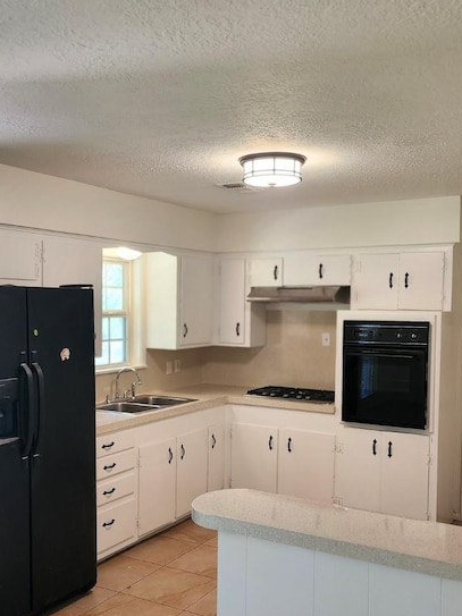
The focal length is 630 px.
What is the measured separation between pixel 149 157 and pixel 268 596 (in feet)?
7.66

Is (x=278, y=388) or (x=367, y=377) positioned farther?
(x=278, y=388)

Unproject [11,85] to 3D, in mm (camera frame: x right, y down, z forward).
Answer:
(-800, -810, 2329)

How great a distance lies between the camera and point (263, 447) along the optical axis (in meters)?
5.05

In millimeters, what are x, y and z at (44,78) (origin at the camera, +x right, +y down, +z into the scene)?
(-658, -808, 2257)

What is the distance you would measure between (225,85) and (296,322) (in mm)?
3418

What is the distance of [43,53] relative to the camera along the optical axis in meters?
2.03

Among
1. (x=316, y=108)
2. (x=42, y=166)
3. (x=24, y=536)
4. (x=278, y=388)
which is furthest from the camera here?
(x=278, y=388)

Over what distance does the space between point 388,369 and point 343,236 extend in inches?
44.0

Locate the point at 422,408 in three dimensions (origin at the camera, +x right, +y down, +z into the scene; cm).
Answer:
(134, 71, 441)

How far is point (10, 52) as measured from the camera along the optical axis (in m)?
2.03

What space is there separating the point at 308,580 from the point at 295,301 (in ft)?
11.9

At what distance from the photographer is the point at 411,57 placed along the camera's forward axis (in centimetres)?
204

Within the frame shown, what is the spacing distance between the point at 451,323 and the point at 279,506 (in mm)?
2983

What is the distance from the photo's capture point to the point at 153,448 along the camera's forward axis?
4367mm

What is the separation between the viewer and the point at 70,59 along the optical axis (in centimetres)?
208

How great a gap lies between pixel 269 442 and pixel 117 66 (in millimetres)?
3515

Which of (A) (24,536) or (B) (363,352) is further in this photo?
(B) (363,352)

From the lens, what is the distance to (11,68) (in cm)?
216

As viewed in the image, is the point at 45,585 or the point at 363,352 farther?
the point at 363,352

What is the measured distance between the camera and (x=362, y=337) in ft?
15.1

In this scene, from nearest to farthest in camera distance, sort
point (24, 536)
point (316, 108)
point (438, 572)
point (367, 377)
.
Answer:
point (438, 572) → point (316, 108) → point (24, 536) → point (367, 377)

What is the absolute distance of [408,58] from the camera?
2.05 meters
